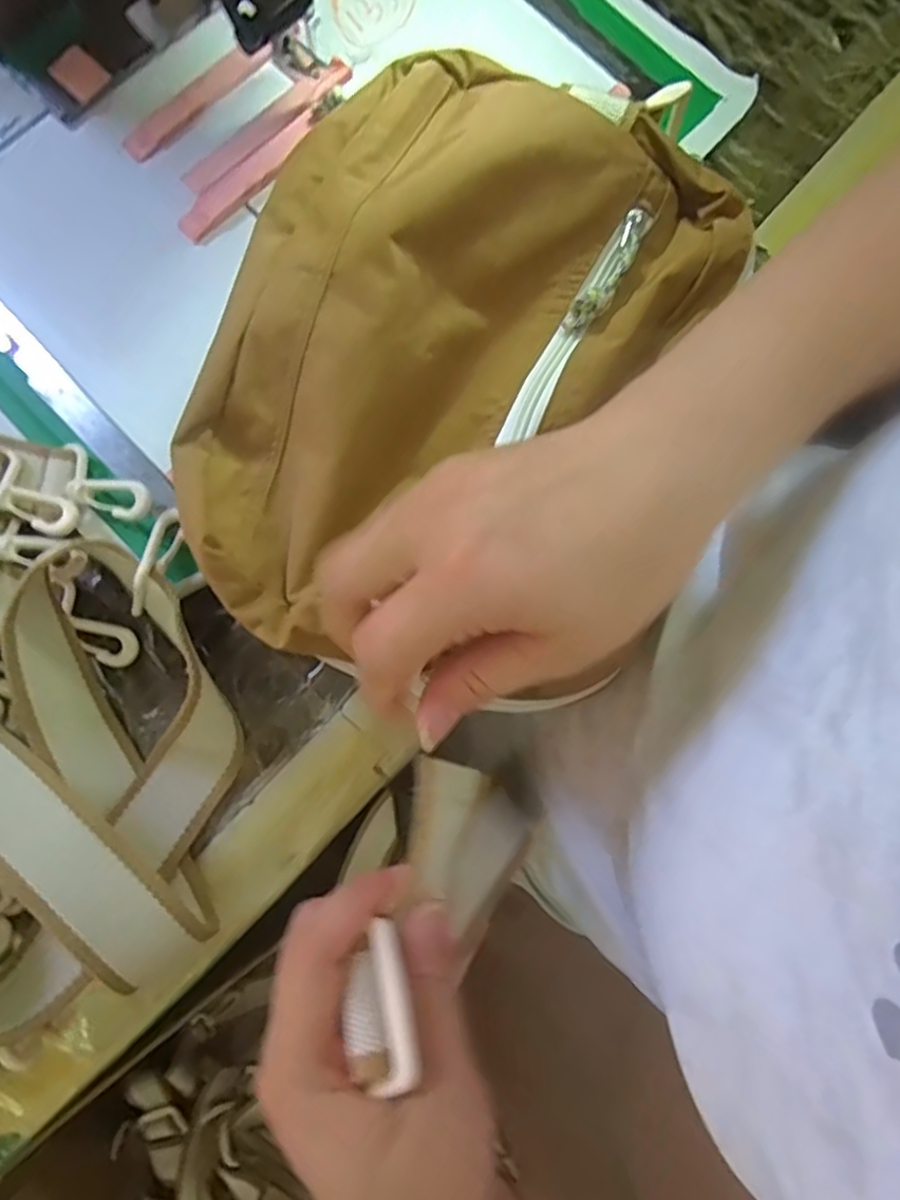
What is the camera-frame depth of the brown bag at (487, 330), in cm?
29.2
